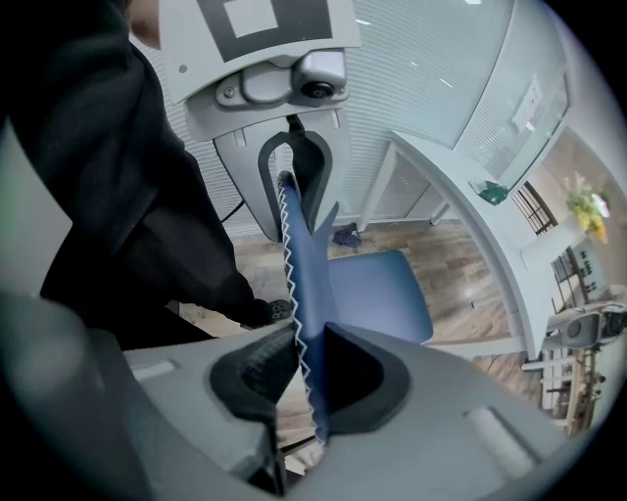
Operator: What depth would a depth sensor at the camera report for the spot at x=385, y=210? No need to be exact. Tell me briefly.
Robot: The depth is 117 cm.
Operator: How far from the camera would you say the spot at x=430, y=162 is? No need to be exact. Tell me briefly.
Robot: It's about 43 cm away.
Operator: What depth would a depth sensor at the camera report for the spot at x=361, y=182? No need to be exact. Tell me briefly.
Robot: It's roughly 87 cm from the lens.
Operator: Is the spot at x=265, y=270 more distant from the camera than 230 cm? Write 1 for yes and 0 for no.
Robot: 0
